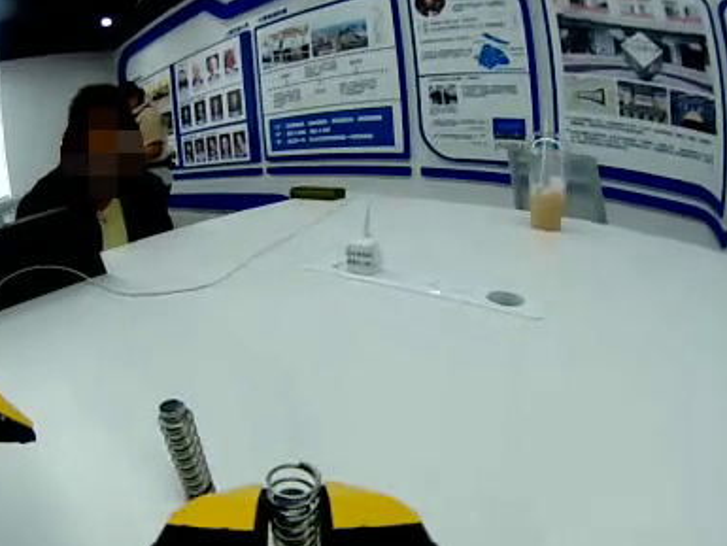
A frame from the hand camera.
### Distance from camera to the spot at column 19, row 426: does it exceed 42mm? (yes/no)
Yes.

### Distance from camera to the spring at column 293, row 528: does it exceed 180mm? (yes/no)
No.

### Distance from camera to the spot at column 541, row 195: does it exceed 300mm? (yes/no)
Yes.

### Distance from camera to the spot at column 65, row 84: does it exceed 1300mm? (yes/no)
Yes.

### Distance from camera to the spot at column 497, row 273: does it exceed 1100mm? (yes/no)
No.

